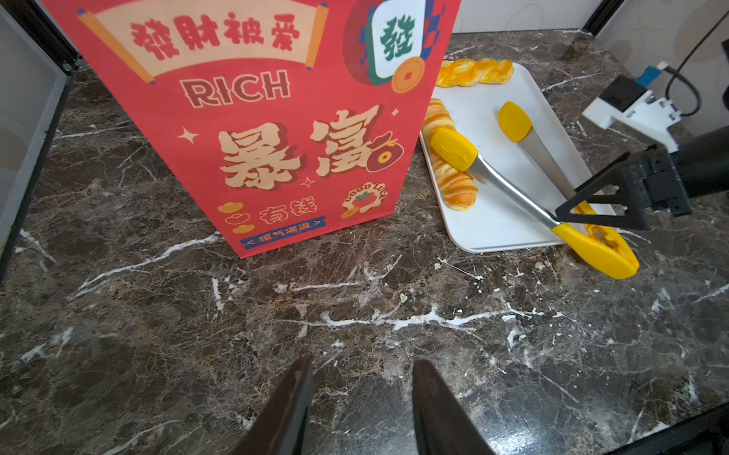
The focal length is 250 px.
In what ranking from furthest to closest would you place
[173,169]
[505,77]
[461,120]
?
[505,77] > [461,120] > [173,169]

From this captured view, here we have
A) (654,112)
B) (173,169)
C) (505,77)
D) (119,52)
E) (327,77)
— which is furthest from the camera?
(505,77)

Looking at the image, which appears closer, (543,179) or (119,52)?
(119,52)

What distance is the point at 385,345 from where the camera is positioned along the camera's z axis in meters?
0.290

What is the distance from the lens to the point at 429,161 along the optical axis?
400mm

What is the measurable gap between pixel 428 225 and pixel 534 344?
0.604ft

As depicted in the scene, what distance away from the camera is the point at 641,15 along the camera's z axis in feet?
1.965

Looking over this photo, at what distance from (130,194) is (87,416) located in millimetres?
238

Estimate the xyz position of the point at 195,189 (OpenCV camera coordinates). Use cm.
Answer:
(-13.4, -2.8, 20.4)

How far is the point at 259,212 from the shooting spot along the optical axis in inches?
10.10

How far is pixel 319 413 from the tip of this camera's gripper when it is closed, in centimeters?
21.0

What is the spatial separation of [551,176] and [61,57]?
0.865 meters

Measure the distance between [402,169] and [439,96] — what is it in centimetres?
27.3

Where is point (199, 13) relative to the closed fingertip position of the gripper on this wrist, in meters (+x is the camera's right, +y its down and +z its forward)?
(-0.075, -0.143, 0.023)

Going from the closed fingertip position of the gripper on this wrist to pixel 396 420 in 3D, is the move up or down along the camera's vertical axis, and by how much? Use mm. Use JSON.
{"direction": "down", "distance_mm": 136}

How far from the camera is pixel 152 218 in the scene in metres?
0.330

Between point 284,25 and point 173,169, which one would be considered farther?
point 173,169

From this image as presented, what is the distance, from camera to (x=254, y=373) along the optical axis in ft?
0.877

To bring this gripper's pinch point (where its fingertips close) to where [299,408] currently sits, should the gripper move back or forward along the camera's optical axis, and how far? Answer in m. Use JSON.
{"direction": "back", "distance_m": 0.017}

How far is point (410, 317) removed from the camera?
1.004 feet

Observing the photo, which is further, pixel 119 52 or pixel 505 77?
pixel 505 77

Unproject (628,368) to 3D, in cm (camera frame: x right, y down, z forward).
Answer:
(31.9, 15.9, 30.4)

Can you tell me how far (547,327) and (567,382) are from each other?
5.6 centimetres

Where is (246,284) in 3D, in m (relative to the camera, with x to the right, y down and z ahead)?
(-0.137, 0.064, 0.305)

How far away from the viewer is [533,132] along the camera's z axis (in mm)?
416

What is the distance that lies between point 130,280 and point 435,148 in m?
0.427

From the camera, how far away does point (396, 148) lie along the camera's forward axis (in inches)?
9.85
